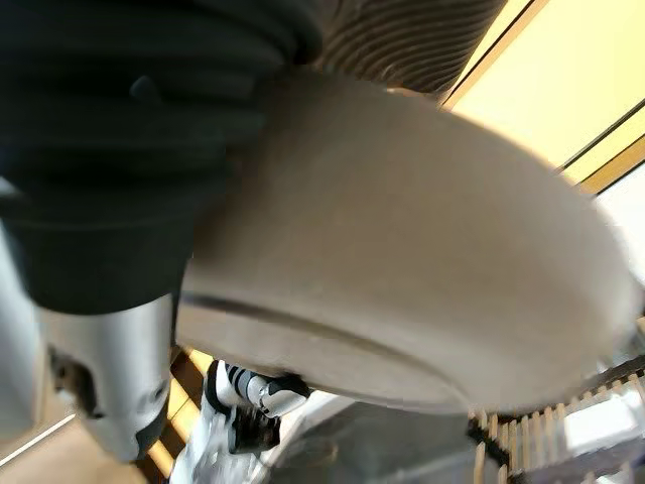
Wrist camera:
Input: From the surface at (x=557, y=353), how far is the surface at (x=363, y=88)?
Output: 11.6 centimetres.
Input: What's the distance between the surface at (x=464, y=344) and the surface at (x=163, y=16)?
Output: 11.6 centimetres.
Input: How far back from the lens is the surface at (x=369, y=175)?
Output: 8.1 centimetres.
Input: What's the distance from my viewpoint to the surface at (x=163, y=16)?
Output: 4.3 centimetres.
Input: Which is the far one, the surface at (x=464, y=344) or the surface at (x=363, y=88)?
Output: The surface at (x=464, y=344).
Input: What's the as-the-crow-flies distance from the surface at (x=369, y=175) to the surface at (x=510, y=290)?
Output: 6.0 centimetres.
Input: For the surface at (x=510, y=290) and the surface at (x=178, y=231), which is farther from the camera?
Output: The surface at (x=510, y=290).
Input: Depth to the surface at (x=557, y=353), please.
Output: 11.6 centimetres.
